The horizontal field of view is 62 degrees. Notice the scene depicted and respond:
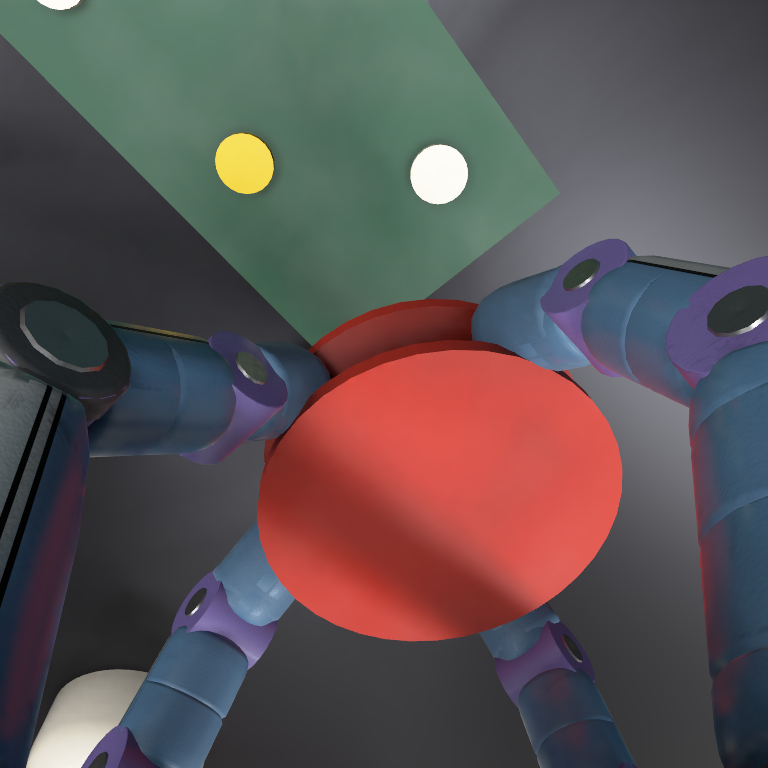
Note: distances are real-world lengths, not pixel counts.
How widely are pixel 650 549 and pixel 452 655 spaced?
0.138m

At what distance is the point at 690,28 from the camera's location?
23.5 centimetres

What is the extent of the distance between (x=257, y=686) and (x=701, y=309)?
1.314 feet

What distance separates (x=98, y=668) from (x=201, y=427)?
366 mm

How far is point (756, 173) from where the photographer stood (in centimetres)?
26.0

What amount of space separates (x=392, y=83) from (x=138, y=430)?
0.592 ft

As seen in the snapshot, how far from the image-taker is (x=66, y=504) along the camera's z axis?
73mm

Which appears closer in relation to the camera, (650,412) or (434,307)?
(434,307)

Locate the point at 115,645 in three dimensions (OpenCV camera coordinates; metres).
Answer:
(-0.165, 0.160, 0.390)

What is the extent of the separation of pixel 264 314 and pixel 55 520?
0.223 metres

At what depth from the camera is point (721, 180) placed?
261 mm

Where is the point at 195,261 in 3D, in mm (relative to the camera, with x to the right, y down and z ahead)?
(-81, -53, 275)

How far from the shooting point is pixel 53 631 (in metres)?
0.065

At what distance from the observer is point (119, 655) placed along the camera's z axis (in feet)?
1.295

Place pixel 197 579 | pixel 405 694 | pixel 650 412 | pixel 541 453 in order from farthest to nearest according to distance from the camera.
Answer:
pixel 405 694, pixel 197 579, pixel 650 412, pixel 541 453

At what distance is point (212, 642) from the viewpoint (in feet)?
0.510

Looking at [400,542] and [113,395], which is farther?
[400,542]

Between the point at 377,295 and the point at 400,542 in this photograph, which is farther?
the point at 377,295

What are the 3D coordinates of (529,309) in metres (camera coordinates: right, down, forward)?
(0.030, -0.015, 0.132)

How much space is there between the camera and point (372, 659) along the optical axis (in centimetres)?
39.9

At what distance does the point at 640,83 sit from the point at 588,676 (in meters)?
0.211

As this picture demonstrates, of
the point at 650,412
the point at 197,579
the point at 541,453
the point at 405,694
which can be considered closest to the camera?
the point at 541,453

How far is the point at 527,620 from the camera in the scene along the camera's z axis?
0.176 metres
